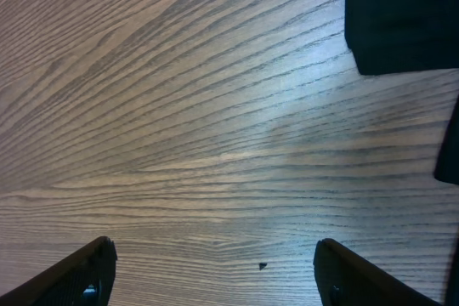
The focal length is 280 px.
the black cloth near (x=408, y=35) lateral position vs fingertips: right 102 millimeters
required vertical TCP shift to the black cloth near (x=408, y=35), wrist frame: up 67 millimeters
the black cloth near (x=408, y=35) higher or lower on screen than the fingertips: higher
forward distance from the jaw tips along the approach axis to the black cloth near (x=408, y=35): 86 millimeters
